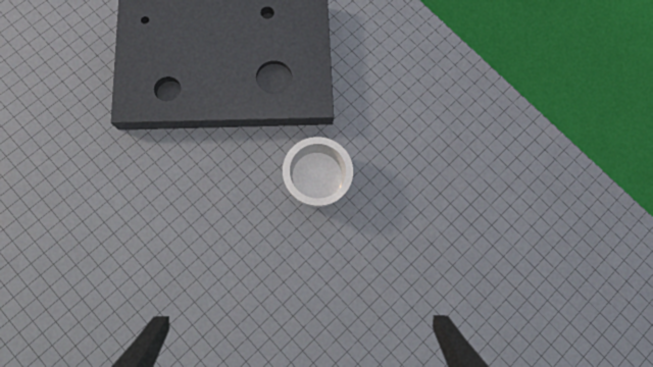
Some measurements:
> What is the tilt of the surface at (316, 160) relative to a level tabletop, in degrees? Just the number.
0
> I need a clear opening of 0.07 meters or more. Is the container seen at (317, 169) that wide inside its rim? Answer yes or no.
no
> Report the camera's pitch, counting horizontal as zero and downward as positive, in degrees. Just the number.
77
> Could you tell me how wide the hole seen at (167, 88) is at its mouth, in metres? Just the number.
0.02
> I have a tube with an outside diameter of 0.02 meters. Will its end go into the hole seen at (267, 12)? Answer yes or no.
no
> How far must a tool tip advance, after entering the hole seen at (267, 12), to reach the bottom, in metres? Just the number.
0.01
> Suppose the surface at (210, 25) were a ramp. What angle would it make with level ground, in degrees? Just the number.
0
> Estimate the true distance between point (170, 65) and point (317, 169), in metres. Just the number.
0.13
